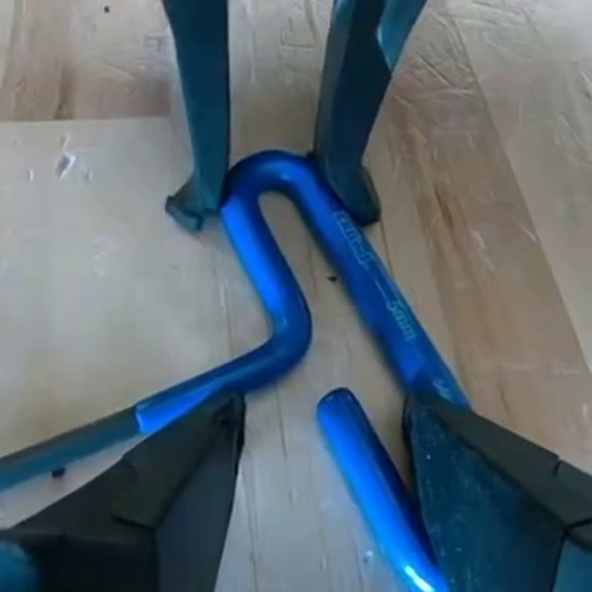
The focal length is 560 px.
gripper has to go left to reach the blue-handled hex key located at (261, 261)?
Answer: Yes.
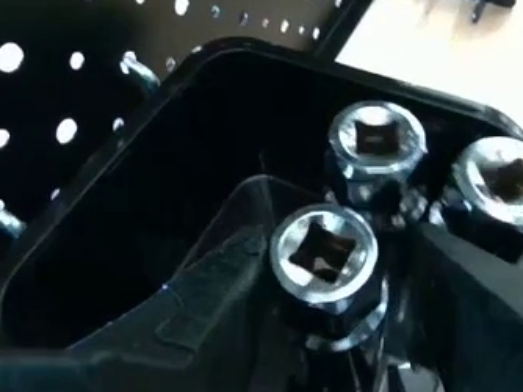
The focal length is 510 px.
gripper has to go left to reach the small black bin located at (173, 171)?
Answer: Yes.
